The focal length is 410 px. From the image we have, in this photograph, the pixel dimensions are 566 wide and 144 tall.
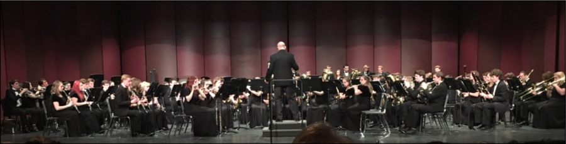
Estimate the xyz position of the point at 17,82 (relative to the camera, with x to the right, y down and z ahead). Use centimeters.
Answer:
(-538, 20, 823)

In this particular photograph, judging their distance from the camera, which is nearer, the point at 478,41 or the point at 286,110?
the point at 286,110

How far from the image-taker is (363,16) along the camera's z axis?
13688mm

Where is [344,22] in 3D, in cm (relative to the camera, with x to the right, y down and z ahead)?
(207, -168, 1373)

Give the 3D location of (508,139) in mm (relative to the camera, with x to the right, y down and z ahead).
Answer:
(3504, 1055, 6309)

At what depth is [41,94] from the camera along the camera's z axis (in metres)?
8.55

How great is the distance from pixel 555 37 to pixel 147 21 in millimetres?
11486

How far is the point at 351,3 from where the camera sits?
1369 cm

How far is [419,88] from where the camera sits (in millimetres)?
7359

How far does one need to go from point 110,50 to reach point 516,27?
11.7 m

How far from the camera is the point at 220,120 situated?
719cm

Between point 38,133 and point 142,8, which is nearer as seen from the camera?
point 38,133

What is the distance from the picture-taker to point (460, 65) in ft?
43.8

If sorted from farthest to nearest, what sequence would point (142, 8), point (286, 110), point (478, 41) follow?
point (142, 8)
point (478, 41)
point (286, 110)

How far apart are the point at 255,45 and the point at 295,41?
1380 mm

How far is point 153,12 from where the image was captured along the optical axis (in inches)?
538

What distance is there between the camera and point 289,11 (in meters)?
13.8

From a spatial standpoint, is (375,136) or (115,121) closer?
(375,136)

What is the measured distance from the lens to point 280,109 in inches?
278

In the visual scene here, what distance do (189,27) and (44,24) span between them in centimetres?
458

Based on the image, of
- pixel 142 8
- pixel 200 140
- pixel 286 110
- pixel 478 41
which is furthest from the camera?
pixel 142 8

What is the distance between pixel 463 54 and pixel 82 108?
11063 mm

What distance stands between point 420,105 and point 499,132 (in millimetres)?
1485
